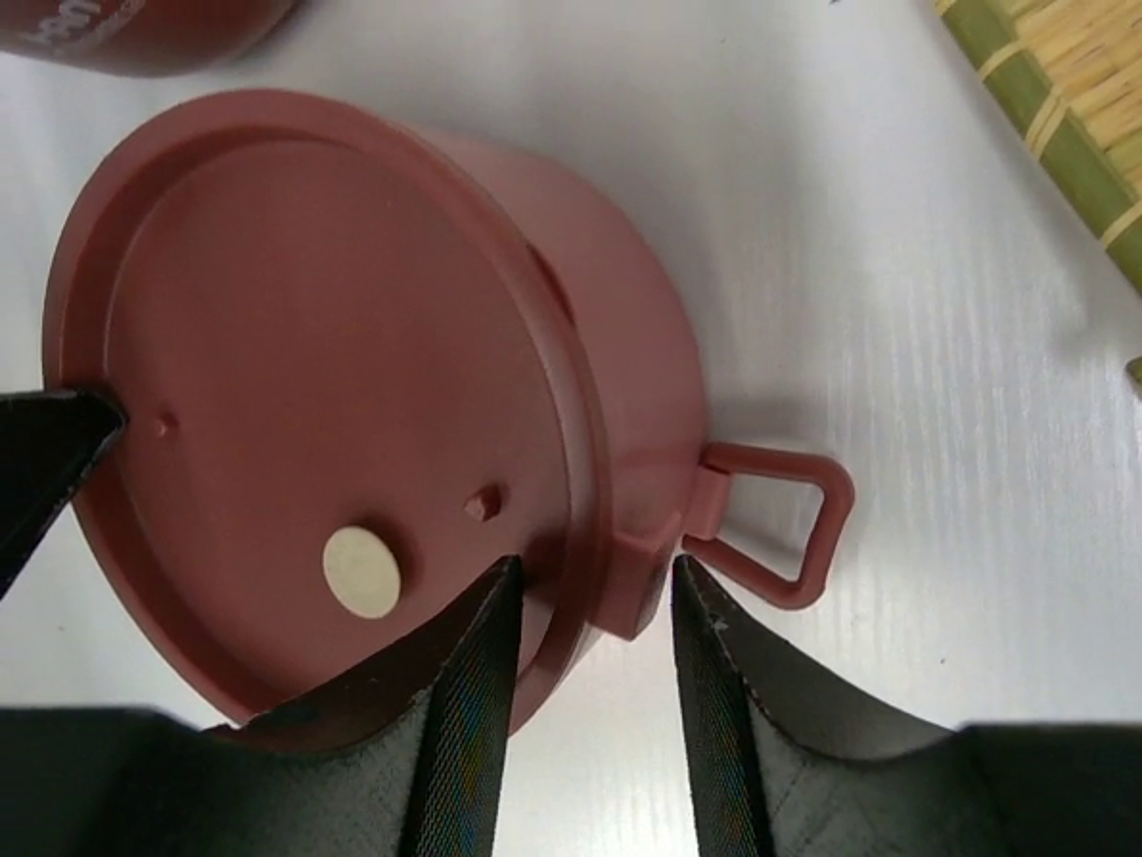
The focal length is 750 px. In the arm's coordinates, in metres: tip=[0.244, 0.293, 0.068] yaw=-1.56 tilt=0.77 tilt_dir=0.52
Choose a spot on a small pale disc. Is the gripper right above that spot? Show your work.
Small pale disc: pixel (359, 564)
Going straight down, the gripper lands at: (593, 568)
Offset right in the image ≈ -0.050 m
Offset up in the image ≈ -0.003 m
Image right, in the arm's axes = (cos(yaw), sin(yaw)) = (cos(-1.56), sin(-1.56)) = (0.011, -1.000)
Image up, in the arm's axes = (-sin(yaw), cos(yaw)) = (1.000, 0.011)
Move = offset right * image right + offset up * image up = -0.050 * (0.011, -1.000) + (-0.003) * (1.000, 0.011) = (-0.004, 0.050) m
New position = tip + move = (0.244, 0.293) + (-0.004, 0.050) = (0.240, 0.343) m
Distance to move = sqrt((-0.004)^2 + 0.050^2) = 0.050 m
Lined up (within 0.02 m)? 0.050 >= 0.02, so no
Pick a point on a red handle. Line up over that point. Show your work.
Red handle: pixel (725, 461)
Going straight down, the gripper lands at: (593, 568)
Offset right in the image ≈ 0.014 m
Offset up in the image ≈ 0.015 m
Image right, in the arm's axes = (cos(yaw), sin(yaw)) = (cos(-1.56), sin(-1.56)) = (0.011, -1.000)
Image up, in the arm's axes = (-sin(yaw), cos(yaw)) = (1.000, 0.011)
Move = offset right * image right + offset up * image up = 0.014 * (0.011, -1.000) + 0.015 * (1.000, 0.011) = (0.015, -0.014) m
New position = tip + move = (0.244, 0.293) + (0.015, -0.014) = (0.259, 0.279) m
Distance to move = sqrt(0.015^2 + (-0.014)^2) = 0.021 m
Lined up before moving (within 0.02 m)? 0.021 >= 0.02, so no
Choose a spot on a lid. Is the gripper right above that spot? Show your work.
Lid: pixel (334, 344)
Going straight down, the gripper lands at: (593, 568)
Offset right in the image ≈ -0.054 m
Offset up in the image ≈ 0.043 m
Image right, in the arm's axes = (cos(yaw), sin(yaw)) = (cos(-1.56), sin(-1.56)) = (0.011, -1.000)
Image up, in the arm's axes = (-sin(yaw), cos(yaw)) = (1.000, 0.011)
Move = offset right * image right + offset up * image up = -0.054 * (0.011, -1.000) + 0.043 * (1.000, 0.011) = (0.042, 0.054) m
New position = tip + move = (0.244, 0.293) + (0.042, 0.054) = (0.286, 0.347) m
Distance to move = sqrt(0.042^2 + 0.054^2) = 0.068 m
Lined up (within 0.02 m)? 0.068 >= 0.02, so no
